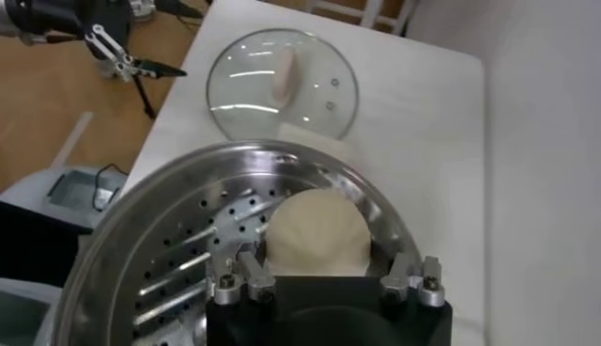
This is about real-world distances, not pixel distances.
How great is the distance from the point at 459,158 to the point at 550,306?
0.893 feet

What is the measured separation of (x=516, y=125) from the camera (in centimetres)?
53.6

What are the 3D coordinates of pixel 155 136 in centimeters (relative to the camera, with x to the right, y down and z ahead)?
(-25.5, -6.8, 53.2)

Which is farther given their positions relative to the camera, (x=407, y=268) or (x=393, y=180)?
(x=393, y=180)

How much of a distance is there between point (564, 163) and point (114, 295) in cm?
56.2

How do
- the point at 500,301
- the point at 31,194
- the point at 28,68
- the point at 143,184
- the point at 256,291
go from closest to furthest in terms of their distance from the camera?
1. the point at 256,291
2. the point at 143,184
3. the point at 500,301
4. the point at 31,194
5. the point at 28,68

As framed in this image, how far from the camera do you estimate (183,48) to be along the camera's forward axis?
1.583 meters

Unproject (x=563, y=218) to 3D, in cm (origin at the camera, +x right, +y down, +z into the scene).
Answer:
(33.5, 5.4, 39.8)

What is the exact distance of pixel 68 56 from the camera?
1.528 m

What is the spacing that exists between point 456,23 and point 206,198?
93.4 centimetres

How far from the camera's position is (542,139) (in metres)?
0.469

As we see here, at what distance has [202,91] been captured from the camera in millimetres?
570

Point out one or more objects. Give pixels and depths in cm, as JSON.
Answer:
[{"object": "tray", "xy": [179, 263], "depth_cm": 31.9}]

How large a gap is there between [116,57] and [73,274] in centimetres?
27.3

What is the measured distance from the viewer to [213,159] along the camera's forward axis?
306 mm

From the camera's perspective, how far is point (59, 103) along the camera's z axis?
56.16 inches

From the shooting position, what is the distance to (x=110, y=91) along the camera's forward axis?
1.471 metres

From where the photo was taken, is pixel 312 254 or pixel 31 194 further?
pixel 31 194
